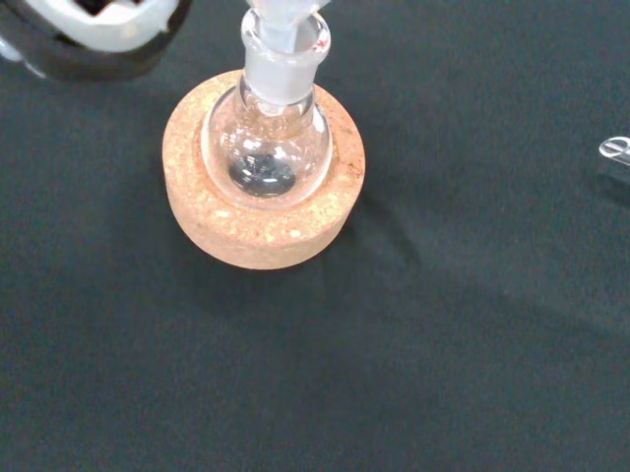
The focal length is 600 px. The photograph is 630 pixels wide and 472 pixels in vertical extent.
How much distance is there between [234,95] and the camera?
0.208 meters

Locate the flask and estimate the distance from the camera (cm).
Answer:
(267,147), 21.5 cm

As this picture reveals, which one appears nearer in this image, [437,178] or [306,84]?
[306,84]

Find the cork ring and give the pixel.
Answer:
(257,224)

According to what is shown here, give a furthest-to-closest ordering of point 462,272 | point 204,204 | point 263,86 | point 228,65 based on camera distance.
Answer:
1. point 228,65
2. point 462,272
3. point 204,204
4. point 263,86

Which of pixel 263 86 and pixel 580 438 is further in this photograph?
pixel 580 438

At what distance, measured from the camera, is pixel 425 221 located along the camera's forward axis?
267 mm

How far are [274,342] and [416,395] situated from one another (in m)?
0.060

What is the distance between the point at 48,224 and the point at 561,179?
0.229 m

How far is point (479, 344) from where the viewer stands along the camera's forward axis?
24.9 centimetres

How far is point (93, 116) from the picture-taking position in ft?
0.847

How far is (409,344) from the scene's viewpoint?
0.244m

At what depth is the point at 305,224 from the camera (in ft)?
0.741

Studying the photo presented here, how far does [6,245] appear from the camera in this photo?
231 millimetres

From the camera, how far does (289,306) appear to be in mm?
241

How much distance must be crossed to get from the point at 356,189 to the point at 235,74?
2.69 inches

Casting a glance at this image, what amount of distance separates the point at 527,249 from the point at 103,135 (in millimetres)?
191

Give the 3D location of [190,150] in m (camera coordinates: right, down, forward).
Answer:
(-0.048, -0.033, 0.227)

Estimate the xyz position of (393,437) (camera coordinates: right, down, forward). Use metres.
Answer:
(0.028, 0.076, 0.228)
